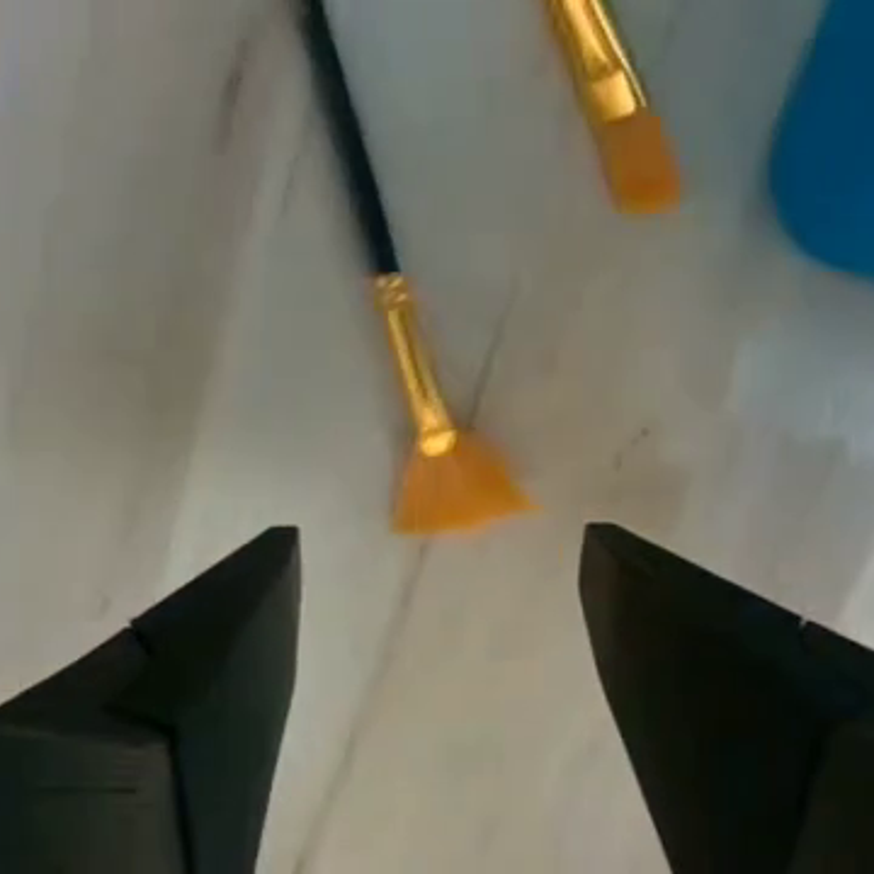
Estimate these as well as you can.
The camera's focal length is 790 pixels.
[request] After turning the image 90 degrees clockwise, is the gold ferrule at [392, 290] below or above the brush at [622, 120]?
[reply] Above
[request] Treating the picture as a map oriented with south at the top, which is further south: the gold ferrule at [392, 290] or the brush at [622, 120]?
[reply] The brush
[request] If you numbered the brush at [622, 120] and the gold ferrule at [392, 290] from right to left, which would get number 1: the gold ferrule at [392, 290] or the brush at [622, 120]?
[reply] The brush
